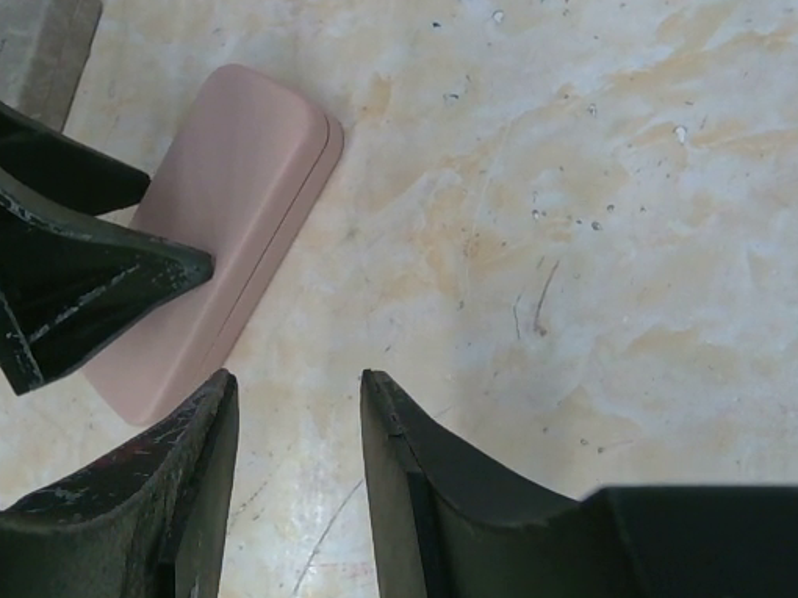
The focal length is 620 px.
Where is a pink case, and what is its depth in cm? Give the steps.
Pixel: (252, 155)
Opposite edges: (114, 408), (288, 89)
Span in the image = √((288 - 114)² + (408 - 89)²) = 363 px
Physical span ≈ 15.9 cm
Depth = focal length · physical span / span in the image = 620 · 15.9 / 363 = 27.2 cm
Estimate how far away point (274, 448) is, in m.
0.266
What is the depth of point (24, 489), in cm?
34.7
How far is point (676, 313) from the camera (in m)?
0.196
